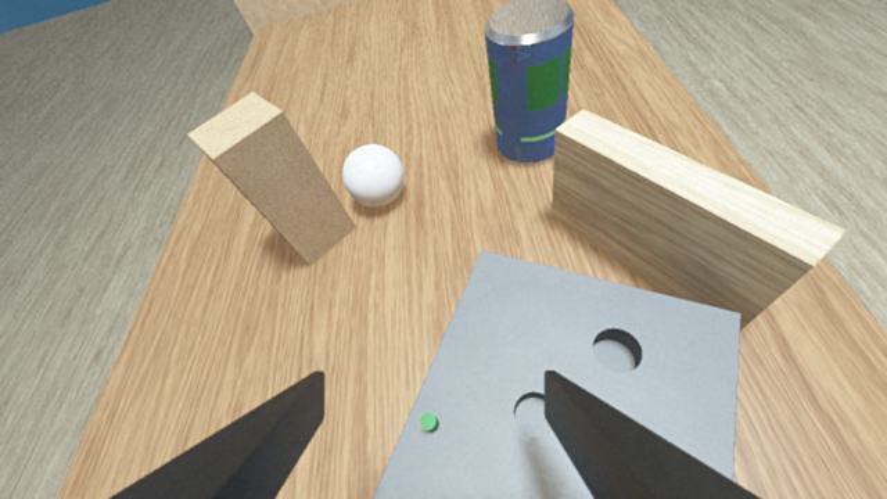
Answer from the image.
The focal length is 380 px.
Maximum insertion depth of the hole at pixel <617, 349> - 19 millimeters
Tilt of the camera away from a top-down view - 36 deg
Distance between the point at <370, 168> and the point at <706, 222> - 245 millimeters
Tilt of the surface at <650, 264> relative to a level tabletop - 90 deg
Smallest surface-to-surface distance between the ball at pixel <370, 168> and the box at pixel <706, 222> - 136 millimeters
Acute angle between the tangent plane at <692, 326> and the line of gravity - 90 deg
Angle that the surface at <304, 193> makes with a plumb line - 0 deg
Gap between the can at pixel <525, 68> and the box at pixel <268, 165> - 158 millimeters
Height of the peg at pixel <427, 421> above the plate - 9 millimeters
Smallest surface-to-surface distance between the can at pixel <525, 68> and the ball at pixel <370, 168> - 95 millimeters
